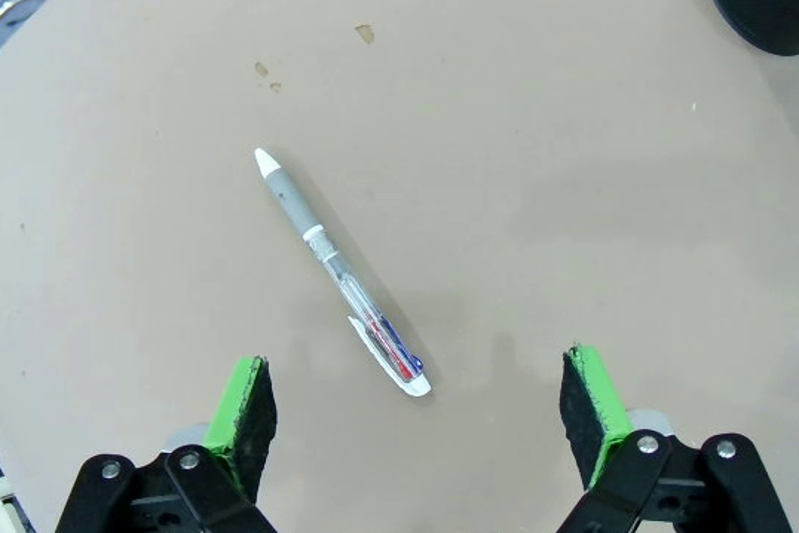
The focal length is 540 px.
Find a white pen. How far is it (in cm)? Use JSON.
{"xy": [340, 278], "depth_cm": 24.4}
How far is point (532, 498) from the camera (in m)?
0.227
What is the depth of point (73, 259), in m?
0.274
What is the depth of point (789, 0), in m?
0.190
